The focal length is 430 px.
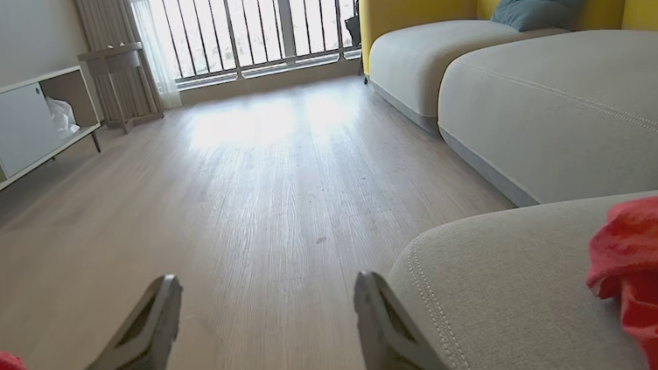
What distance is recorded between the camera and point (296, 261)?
1054 mm

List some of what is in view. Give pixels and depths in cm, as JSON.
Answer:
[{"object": "balcony railing", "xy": [264, 17], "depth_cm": 329.0}, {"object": "grey seat", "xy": [519, 339], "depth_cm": 31.3}]

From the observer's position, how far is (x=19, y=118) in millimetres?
1626

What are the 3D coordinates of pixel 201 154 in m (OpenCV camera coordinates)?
(-0.602, -0.147, 2.005)

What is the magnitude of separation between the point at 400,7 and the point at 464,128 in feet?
4.521

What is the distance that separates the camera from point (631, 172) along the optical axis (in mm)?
720

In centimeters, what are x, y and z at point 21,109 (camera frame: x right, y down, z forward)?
(-127.3, -32.0, 164.8)

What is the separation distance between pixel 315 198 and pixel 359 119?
85.6 cm

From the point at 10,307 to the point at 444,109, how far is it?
1375mm

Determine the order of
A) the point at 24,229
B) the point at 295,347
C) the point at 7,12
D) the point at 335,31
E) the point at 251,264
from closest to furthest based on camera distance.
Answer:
the point at 295,347, the point at 251,264, the point at 24,229, the point at 7,12, the point at 335,31

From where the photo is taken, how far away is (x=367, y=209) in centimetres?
126.3

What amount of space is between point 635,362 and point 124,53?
300.0cm

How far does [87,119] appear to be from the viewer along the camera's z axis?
225.4 cm

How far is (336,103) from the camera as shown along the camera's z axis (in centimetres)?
252.5

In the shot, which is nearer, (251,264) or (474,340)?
(474,340)

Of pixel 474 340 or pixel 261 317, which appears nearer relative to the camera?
pixel 474 340

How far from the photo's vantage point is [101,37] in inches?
113.75

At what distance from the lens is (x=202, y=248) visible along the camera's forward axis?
116.4 cm
